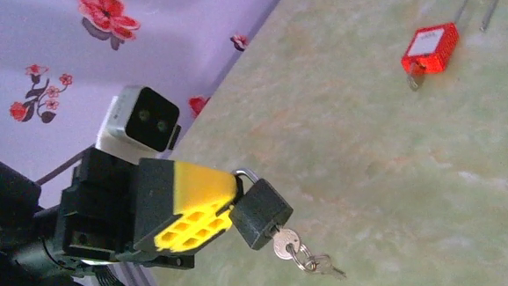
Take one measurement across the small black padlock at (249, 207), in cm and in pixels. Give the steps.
Real span ≈ 3.3 cm
Edge pixels: (232, 224), (273, 187)
Apparent span = sqrt((273 - 232)^2 + (224 - 187)^2) = 55 px
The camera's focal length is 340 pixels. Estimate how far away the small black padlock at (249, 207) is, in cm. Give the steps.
Depth = focal length * real span / apparent span = 340 * 3.3 / 55 = 20.4 cm
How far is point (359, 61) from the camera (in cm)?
42.2
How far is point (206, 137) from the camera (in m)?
0.59
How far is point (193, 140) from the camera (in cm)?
62.4
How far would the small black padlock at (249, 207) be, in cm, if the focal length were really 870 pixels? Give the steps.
Depth = focal length * real span / apparent span = 870 * 3.3 / 55 = 52.2 cm
